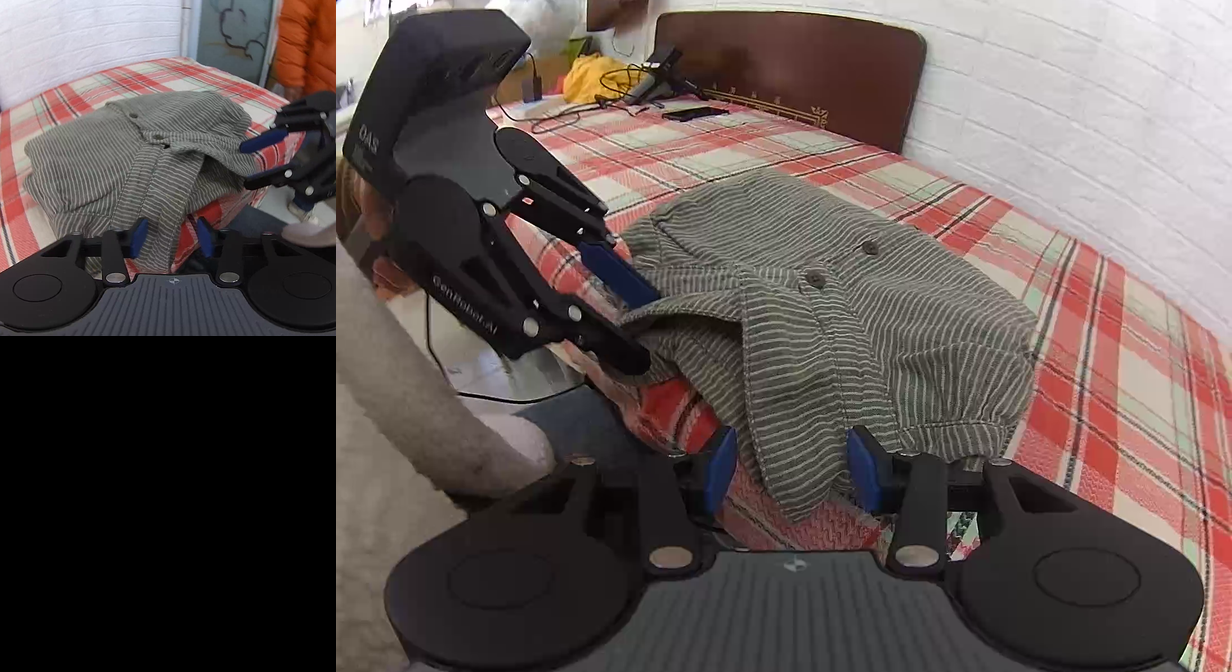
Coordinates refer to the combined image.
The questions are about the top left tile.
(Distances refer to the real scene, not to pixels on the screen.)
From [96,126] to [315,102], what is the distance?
0.262m

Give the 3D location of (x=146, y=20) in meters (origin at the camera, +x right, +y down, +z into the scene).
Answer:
(-0.092, -0.593, 0.609)

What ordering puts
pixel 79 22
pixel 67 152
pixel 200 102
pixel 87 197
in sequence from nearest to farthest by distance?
pixel 87 197 → pixel 67 152 → pixel 200 102 → pixel 79 22

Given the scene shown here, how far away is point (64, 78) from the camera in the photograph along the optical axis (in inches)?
21.94

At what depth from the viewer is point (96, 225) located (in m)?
0.151

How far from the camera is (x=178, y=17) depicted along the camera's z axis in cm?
68.1

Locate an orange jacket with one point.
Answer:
[314,43]

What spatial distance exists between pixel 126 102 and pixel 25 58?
498 millimetres

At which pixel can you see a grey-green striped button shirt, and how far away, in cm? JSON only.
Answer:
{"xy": [123, 160], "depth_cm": 18.8}

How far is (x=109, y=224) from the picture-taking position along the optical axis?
156 mm

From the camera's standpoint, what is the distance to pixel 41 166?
0.554 feet

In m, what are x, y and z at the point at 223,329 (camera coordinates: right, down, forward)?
(0.014, 0.040, 0.034)

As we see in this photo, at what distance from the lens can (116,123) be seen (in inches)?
9.02

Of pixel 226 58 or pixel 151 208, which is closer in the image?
pixel 151 208

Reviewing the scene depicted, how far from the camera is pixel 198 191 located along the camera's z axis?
7.36 inches

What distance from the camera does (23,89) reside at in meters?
0.471

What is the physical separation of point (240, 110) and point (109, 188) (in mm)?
196

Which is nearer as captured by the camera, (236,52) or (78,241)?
(78,241)

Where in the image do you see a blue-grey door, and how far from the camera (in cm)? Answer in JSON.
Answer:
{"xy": [232, 39], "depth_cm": 92.8}

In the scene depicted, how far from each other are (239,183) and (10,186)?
12.94 inches
